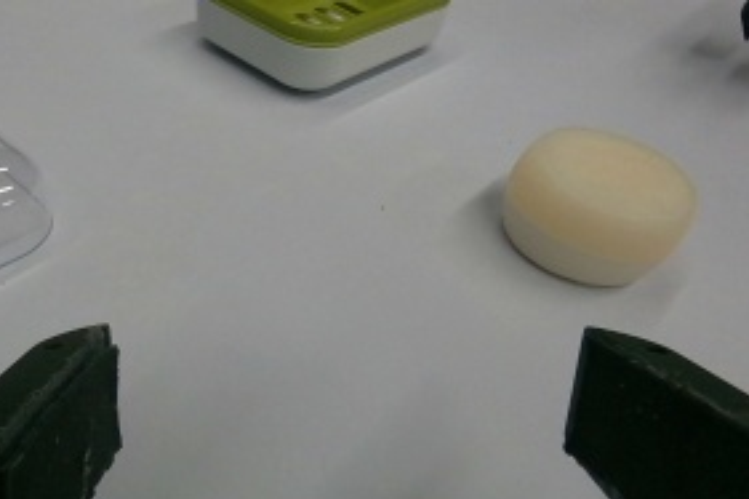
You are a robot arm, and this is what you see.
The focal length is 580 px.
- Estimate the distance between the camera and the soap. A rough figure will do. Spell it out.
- twenty-one centimetres
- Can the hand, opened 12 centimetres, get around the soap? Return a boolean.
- true
